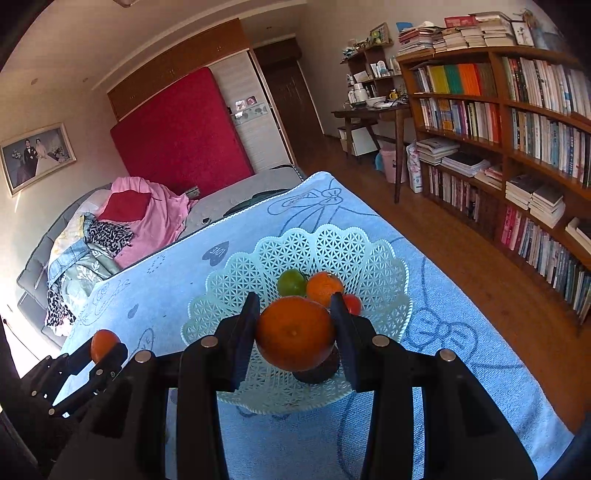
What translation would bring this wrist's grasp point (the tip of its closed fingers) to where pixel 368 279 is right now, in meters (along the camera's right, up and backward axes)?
(0.076, -0.001, -0.092)

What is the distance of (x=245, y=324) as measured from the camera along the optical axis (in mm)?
90

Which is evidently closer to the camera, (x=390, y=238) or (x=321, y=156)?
(x=390, y=238)

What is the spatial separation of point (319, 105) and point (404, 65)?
367.9cm

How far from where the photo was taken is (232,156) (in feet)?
9.26

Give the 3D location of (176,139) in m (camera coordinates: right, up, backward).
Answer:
(-1.593, 1.402, -2.591)

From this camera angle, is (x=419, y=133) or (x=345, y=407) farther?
(x=419, y=133)

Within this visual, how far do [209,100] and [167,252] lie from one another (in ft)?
9.06

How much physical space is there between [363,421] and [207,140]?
3179 millimetres

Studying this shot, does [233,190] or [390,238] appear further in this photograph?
[233,190]

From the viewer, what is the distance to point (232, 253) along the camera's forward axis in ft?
1.31

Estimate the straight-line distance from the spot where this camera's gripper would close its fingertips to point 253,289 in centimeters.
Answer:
15.4

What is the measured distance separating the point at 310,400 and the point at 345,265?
16.1cm

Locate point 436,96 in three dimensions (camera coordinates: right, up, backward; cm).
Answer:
(90.6, 92.0, -100.4)

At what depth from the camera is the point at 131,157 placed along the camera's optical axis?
2.60m

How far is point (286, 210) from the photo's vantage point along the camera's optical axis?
1.441 feet

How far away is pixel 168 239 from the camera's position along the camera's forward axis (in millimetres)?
1511

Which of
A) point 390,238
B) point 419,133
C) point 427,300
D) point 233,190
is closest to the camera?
point 427,300

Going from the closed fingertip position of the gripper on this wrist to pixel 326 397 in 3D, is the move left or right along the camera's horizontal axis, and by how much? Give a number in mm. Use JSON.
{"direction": "right", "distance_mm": 19}

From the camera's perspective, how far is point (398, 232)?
29.7 centimetres

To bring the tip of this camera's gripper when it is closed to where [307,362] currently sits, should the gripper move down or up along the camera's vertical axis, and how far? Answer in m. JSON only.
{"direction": "down", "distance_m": 0.018}

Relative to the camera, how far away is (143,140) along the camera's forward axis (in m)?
2.52

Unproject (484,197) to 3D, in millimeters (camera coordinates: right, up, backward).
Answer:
(1145, 266, -983)

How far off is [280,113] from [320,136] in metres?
1.09

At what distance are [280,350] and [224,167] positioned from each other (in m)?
3.11

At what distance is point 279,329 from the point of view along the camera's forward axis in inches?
3.71

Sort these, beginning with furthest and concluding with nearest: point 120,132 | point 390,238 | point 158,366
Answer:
point 120,132
point 390,238
point 158,366
